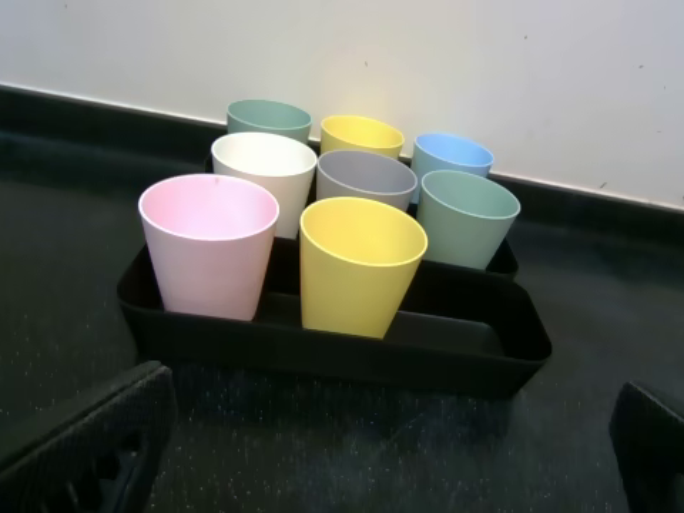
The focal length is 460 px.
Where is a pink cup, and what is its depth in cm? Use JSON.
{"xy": [210, 213], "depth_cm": 29.7}
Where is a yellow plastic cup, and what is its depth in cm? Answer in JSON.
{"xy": [361, 237], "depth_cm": 31.2}
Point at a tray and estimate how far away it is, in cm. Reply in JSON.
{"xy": [443, 332], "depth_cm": 34.6}
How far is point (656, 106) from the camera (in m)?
0.493
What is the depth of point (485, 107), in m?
0.485
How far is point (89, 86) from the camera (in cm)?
45.4
